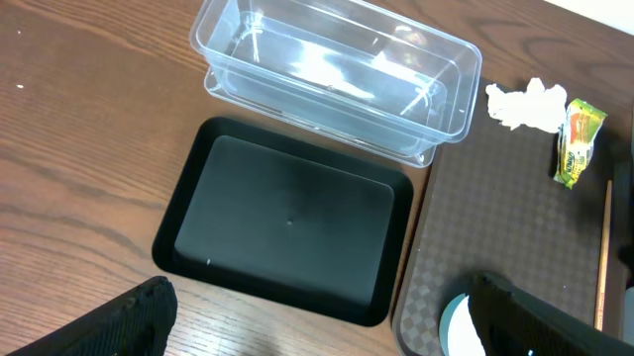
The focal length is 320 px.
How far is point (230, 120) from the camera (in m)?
0.41
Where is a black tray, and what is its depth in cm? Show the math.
Position in the image: (284, 222)
Endpoints: (175, 189), (400, 252)
Apparent span = sqrt((400 - 175)^2 + (252 - 189)^2) = 234 px
Physical span: about 28.2 cm
Distance = focal length * physical span / apparent span = 320 * 28.2 / 234 = 38.6 cm
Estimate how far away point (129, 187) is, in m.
0.39
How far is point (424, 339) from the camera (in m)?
0.39
